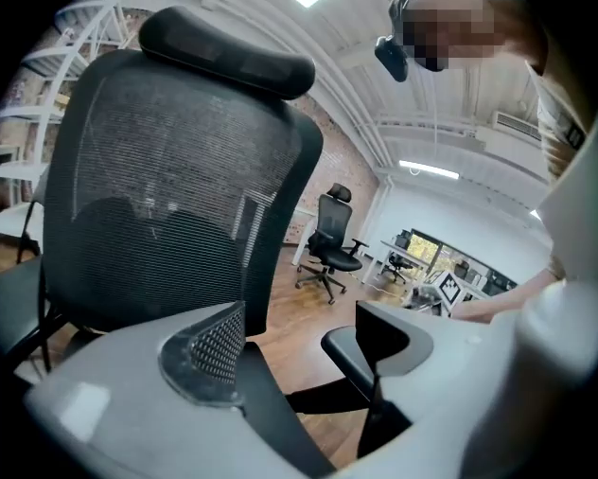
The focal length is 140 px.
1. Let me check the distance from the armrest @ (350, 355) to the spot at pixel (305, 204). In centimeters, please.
about 233.6 centimeters
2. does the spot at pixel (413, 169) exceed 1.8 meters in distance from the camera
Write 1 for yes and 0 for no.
1
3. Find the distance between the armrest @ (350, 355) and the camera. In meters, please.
about 0.151 meters
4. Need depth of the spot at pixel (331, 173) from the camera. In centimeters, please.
about 246.5 centimeters
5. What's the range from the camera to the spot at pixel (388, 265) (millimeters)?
about 3509 millimeters
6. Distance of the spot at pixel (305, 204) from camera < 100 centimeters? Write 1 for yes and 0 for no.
0
